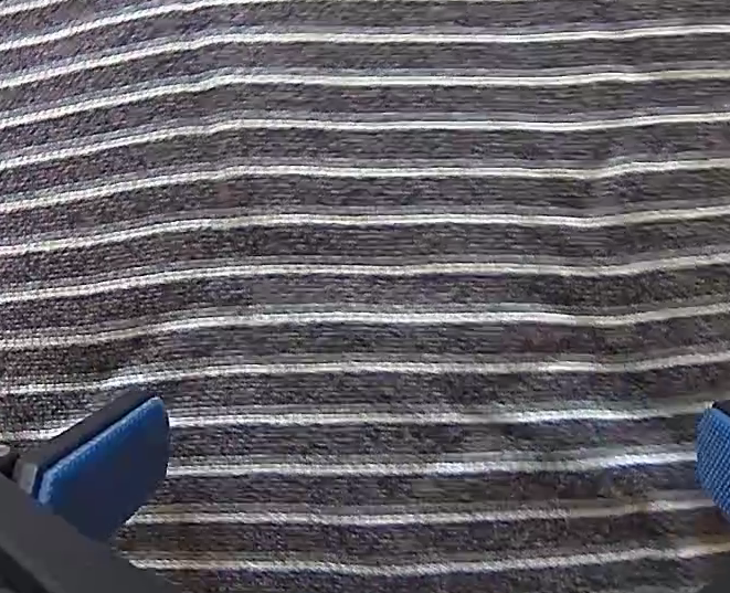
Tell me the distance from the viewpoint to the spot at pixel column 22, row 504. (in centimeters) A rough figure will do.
approximately 8 centimeters
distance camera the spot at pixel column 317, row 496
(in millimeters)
approximately 190 millimeters
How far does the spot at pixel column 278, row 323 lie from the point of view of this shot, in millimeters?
approximately 194 millimeters
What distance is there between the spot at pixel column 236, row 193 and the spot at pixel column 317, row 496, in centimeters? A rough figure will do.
approximately 7 centimeters
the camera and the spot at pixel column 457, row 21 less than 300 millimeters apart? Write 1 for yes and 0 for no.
1
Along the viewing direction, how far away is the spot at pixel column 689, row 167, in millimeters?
approximately 187 millimeters
